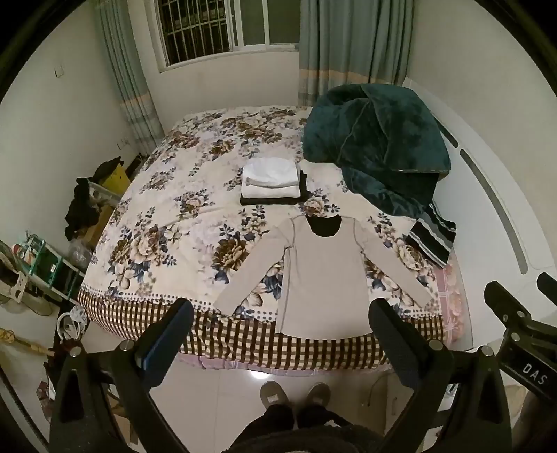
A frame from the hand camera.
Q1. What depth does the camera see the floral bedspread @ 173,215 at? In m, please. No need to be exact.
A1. 0.99 meters

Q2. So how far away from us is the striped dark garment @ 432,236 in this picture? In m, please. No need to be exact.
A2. 0.80 meters

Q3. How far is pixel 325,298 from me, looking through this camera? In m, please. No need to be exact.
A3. 0.73 meters

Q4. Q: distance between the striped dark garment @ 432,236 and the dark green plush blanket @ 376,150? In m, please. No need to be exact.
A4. 0.54 meters

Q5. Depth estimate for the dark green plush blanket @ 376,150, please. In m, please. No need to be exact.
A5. 0.99 meters

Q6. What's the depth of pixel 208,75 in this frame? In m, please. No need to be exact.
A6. 1.60 meters

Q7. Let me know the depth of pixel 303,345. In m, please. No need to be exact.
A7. 0.64 meters

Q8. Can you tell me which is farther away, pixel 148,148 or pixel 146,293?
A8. pixel 148,148

